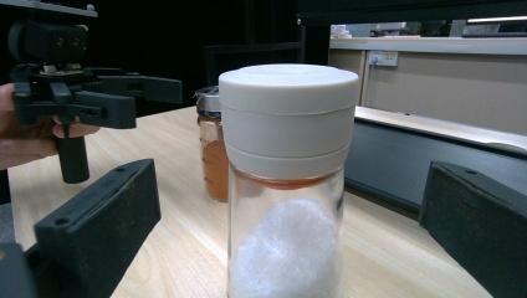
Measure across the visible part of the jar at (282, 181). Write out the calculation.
Real size ~ 5.0 cm
Edge pixels: (229, 181), (343, 181)
Size in the image = 343 - 229 = 114 px
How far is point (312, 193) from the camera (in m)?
0.108
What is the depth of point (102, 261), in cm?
6.4
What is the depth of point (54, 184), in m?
0.312
